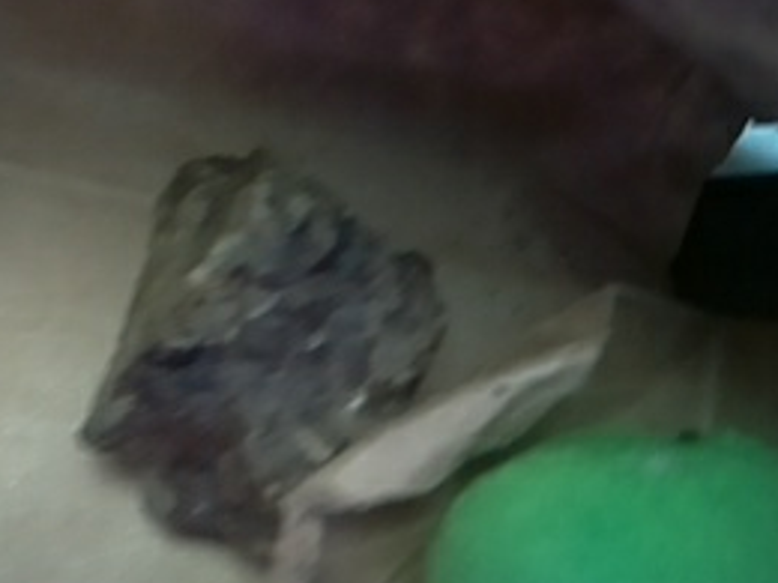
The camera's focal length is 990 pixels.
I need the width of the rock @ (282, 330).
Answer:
2.5 centimetres
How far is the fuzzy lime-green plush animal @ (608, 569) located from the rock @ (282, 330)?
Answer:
3.4 centimetres
